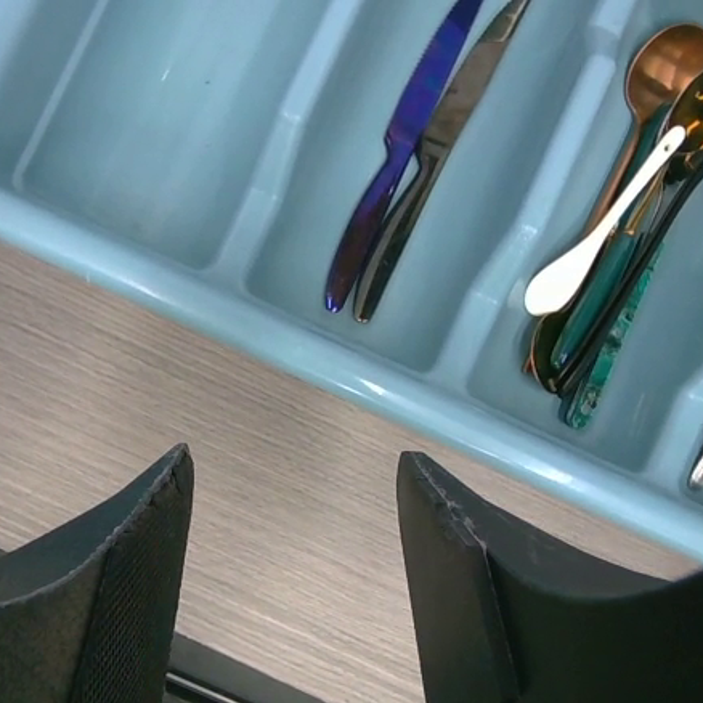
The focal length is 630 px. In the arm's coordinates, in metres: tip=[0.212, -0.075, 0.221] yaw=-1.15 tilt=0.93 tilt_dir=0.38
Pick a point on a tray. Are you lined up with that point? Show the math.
Tray: at (178, 151)
Going straight down, the gripper lands at: (283, 438)
Gap right in the image ~ -0.059 m
Gap up in the image ~ 0.158 m
Image right, in the arm's axes = (cos(yaw), sin(yaw)) = (cos(-1.15), sin(-1.15)) = (0.408, -0.913)
Image up, in the arm's axes = (-sin(yaw), cos(yaw)) = (0.913, 0.408)
Move = gap right * image right + gap up * image up = -0.059 * (0.408, -0.913) + 0.158 * (0.913, 0.408) = (0.120, 0.118) m
Goal = tip + move = (0.212, -0.075) + (0.120, 0.118) = (0.332, 0.043) m
Length of the move = sqrt(0.120**2 + 0.118**2) = 0.168 m
Lined up (within 0.02 m)? 0.168 >= 0.02, so no
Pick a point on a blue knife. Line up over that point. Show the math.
Blue knife: at (429, 81)
Going straight down, the gripper lands at: (283, 438)
Gap right in the image ~ 0.081 m
Gap up in the image ~ 0.204 m
Image right, in the arm's axes = (cos(yaw), sin(yaw)) = (cos(-1.15), sin(-1.15)) = (0.408, -0.913)
Image up, in the arm's axes = (-sin(yaw), cos(yaw)) = (0.913, 0.408)
Move = gap right * image right + gap up * image up = 0.081 * (0.408, -0.913) + 0.204 * (0.913, 0.408) = (0.219, 0.009) m
Goal = tip + move = (0.212, -0.075) + (0.219, 0.009) = (0.431, -0.066) m
Length of the move = sqrt(0.219**2 + 0.009**2) = 0.219 m
Lined up already (within 0.02 m)? 0.219 >= 0.02, so no
